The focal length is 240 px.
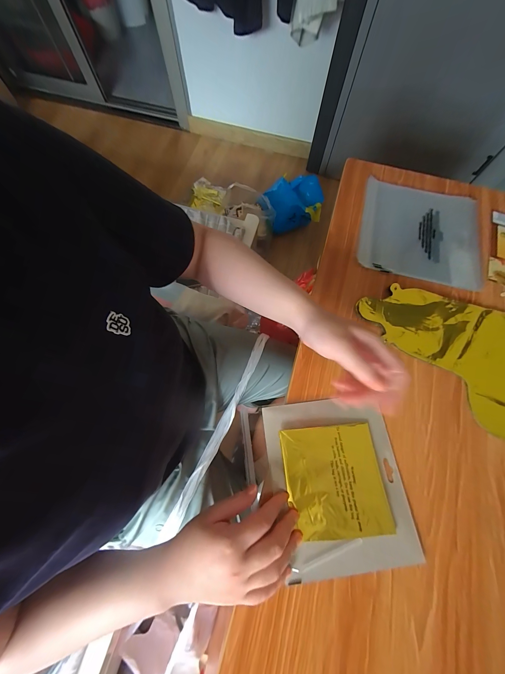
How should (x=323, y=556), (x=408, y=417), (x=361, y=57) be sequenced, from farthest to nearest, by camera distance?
(x=361, y=57) → (x=408, y=417) → (x=323, y=556)

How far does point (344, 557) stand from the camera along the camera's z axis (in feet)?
0.913

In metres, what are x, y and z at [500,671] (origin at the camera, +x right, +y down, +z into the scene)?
(0.252, 0.340, 0.246)

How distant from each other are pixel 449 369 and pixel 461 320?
0.082 metres

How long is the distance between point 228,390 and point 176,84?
71.42 inches

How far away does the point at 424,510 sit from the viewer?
0.978 ft

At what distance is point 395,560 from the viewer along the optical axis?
0.910 ft

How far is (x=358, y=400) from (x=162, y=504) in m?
0.418

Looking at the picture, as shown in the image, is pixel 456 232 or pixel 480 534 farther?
pixel 456 232

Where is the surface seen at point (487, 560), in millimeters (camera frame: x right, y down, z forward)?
(273, 259, 281)

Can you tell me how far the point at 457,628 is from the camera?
0.259m

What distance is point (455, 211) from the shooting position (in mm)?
438

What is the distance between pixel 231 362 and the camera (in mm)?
558

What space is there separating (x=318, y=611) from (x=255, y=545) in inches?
4.40

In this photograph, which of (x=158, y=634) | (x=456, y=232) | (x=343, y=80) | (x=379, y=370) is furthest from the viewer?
(x=343, y=80)

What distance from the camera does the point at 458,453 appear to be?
0.319 meters

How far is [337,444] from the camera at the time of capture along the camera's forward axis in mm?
314

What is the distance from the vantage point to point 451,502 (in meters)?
0.301

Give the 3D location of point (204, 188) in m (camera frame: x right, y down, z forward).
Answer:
(-0.282, -0.868, 1.418)

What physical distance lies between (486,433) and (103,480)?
46.9cm

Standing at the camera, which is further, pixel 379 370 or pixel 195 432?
pixel 195 432

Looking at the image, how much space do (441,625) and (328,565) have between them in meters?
0.127

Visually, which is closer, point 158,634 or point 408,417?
point 408,417
